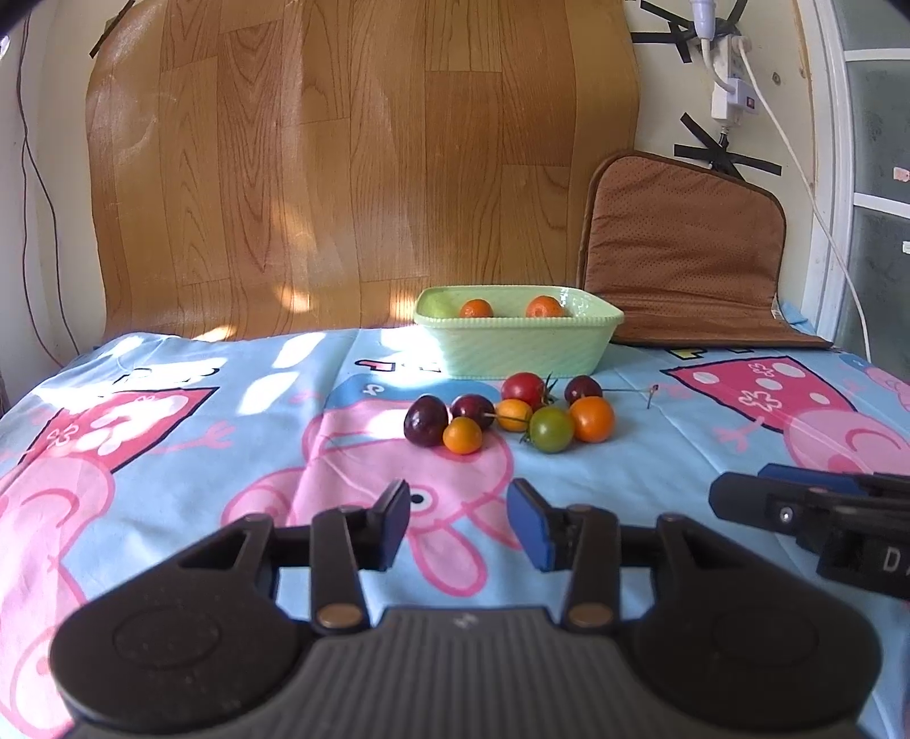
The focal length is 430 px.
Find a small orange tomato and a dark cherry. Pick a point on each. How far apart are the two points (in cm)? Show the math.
Small orange tomato: at (463, 435), depth ≈ 23.9 cm
Dark cherry: at (426, 420), depth ≈ 24.4 cm
Offset across the image ≈ 2.3 cm
Depth offset = 24.4 − 23.9 = 0.5 cm
Total distance = √(offset across the image² + depth offset²) = √(2.3² + 0.5²) = 2.4 cm
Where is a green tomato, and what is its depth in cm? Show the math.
Location: (551, 429)
Opposite edges: (550, 405), (550, 453)
Size in the image = 453 − 405 = 48 px
Actual size ≈ 2.8 cm
Depth = focal length × actual size ÷ size in the image = 430 × 2.8 ÷ 48 = 25.1 cm
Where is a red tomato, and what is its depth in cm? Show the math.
Location: (523, 387)
Opposite edges: (504, 382), (545, 395)
Size in the image = √((545 − 504)² + (395 − 382)²) = 43 px
Actual size ≈ 2.9 cm
Depth = focal length × actual size ÷ size in the image = 430 × 2.9 ÷ 43 = 29.0 cm
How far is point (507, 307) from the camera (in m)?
0.465
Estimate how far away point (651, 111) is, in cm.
44.8
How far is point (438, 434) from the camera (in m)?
0.245
